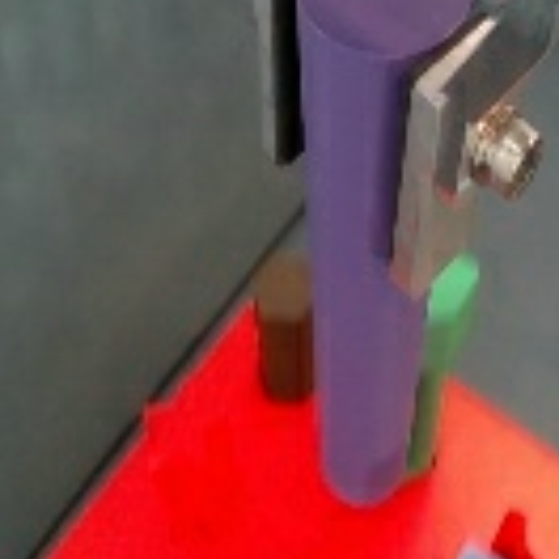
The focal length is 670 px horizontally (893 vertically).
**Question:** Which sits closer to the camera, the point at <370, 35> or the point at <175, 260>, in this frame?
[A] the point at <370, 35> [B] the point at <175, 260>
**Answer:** [A] the point at <370, 35>

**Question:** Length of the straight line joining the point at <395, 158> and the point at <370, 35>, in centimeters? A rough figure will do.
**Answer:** 2 centimetres

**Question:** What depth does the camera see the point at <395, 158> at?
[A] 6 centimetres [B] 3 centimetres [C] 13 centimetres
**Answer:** [C] 13 centimetres

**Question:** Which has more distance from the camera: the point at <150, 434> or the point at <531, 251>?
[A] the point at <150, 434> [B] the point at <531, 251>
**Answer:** [B] the point at <531, 251>

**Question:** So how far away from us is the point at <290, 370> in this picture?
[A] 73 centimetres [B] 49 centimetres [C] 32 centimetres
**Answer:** [C] 32 centimetres

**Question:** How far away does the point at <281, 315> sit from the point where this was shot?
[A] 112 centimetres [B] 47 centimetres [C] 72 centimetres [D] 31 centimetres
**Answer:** [D] 31 centimetres

